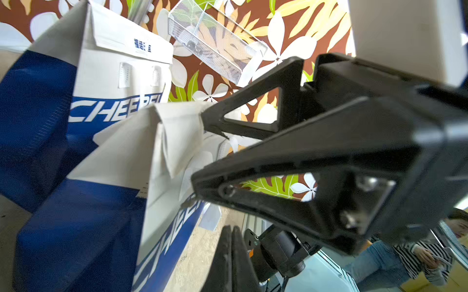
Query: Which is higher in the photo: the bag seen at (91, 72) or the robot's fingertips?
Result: The bag seen at (91, 72)
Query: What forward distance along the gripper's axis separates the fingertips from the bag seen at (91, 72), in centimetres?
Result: 11.9
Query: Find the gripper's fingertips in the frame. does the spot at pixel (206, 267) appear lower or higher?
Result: Lower
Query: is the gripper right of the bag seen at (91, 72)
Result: Yes
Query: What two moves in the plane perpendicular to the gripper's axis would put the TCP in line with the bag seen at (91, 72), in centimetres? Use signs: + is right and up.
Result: (-14.4, 7.3)
